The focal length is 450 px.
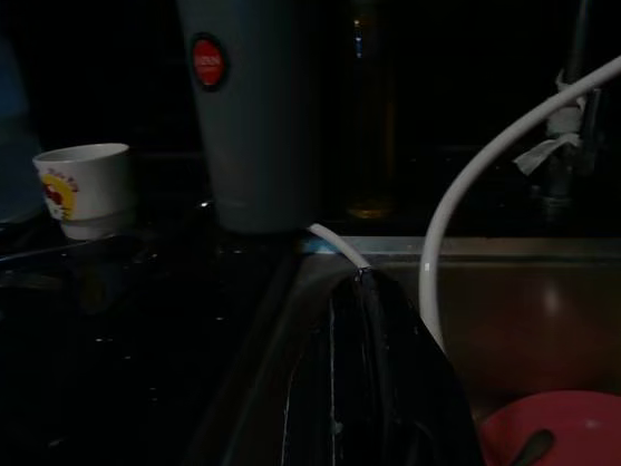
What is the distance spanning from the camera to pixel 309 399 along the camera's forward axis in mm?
73

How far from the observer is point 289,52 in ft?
1.25

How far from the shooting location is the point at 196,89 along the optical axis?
1.354 feet

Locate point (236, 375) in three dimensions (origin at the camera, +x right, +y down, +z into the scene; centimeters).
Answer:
(-4.5, 8.8, 28.2)

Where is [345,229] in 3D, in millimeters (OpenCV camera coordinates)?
(36, -4, 472)

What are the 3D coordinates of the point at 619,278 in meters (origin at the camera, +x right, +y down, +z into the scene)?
(0.285, 0.042, 0.405)

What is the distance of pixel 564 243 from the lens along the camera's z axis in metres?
0.42

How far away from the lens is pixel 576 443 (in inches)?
16.28

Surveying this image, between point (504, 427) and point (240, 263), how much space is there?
1.029ft

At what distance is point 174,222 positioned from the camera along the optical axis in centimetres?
48.5

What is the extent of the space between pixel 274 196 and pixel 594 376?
1.208ft

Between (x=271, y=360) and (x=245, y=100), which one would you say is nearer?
(x=271, y=360)

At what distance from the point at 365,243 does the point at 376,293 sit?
372 millimetres

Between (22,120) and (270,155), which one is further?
(22,120)

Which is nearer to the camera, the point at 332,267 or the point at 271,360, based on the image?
the point at 271,360

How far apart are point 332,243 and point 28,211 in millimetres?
336

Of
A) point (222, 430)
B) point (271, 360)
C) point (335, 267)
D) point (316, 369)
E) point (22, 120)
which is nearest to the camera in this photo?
point (316, 369)

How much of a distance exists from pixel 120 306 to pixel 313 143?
0.22 meters

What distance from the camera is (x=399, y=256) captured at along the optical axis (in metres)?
0.45

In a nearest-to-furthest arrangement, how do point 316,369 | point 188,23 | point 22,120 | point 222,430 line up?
point 316,369
point 222,430
point 188,23
point 22,120

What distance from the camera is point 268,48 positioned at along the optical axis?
374mm

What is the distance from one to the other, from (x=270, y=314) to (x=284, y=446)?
0.28 m

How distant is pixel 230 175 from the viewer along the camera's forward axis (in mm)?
430
